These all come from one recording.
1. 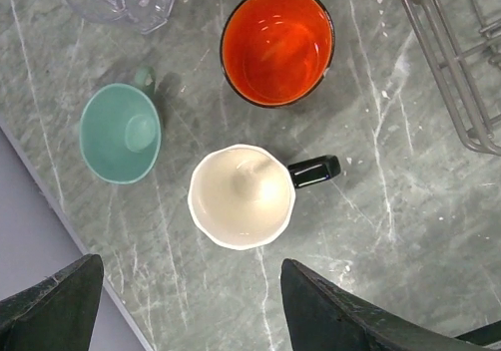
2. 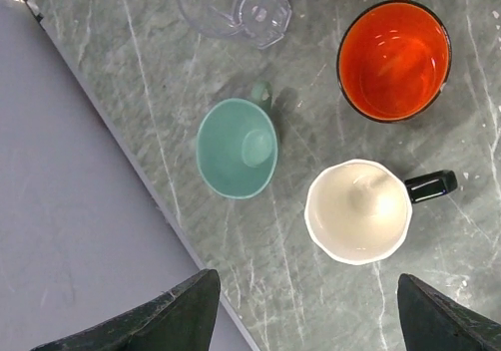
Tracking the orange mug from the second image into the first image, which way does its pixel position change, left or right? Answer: left
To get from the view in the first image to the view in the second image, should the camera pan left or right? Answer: left
